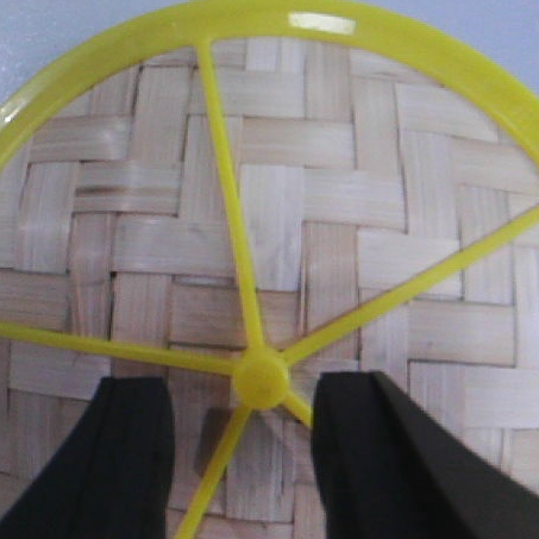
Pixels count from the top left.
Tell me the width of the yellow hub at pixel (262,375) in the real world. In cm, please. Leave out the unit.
1.4
